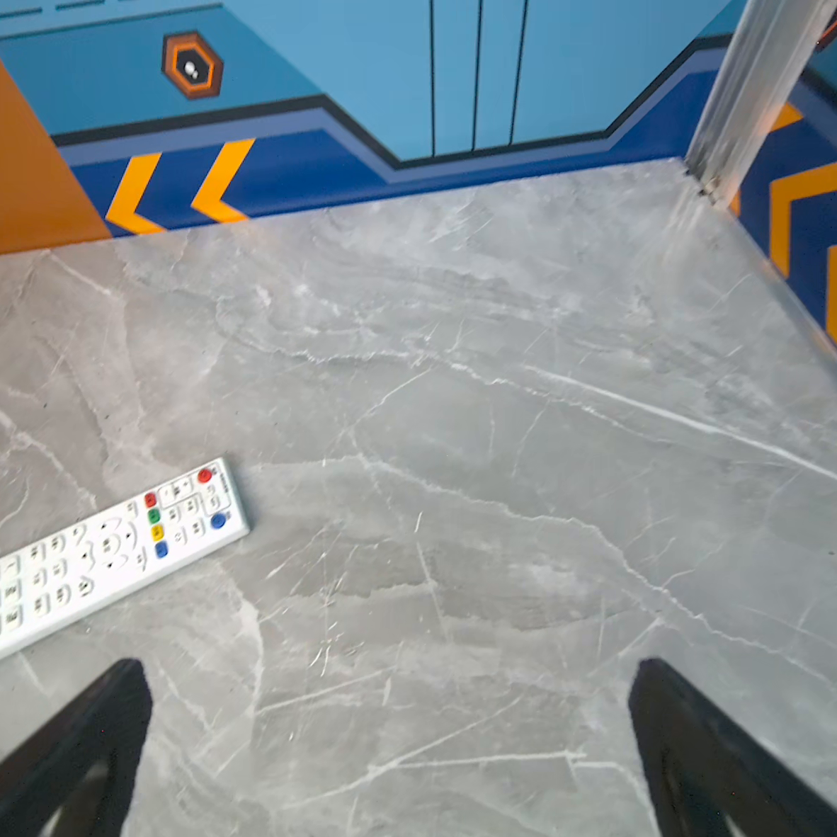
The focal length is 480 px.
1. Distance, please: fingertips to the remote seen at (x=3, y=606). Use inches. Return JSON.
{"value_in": 10.6}
